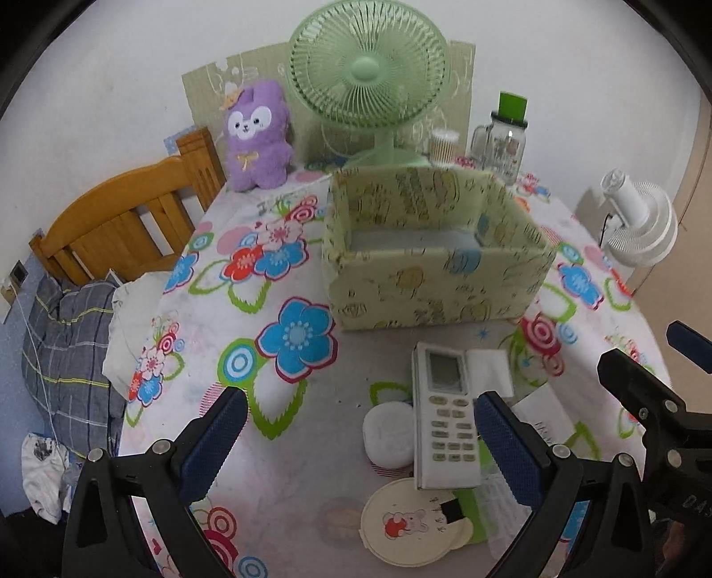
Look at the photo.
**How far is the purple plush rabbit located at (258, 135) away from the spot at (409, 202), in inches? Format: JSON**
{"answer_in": 12.3}

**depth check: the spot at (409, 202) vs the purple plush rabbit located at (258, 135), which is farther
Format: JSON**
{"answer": "purple plush rabbit located at (258, 135)"}

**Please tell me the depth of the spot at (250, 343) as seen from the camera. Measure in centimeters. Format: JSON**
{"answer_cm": 26.6}

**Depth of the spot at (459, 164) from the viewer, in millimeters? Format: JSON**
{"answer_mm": 498}

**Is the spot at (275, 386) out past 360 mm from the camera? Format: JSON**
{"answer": false}

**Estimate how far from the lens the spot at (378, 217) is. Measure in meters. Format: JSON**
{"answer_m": 0.322}

